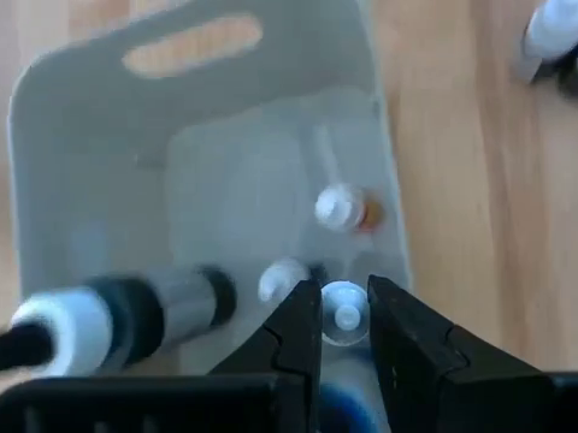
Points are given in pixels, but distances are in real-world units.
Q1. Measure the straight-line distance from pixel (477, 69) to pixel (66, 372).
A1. 191 mm

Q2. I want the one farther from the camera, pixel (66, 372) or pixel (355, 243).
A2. Pixel (355, 243)

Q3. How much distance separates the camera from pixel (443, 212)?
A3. 170 mm

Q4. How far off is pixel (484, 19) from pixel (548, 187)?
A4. 78 mm

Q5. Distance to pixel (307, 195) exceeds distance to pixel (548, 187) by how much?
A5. 36 mm

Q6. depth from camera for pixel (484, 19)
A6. 167 mm

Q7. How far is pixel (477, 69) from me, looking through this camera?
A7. 168 mm

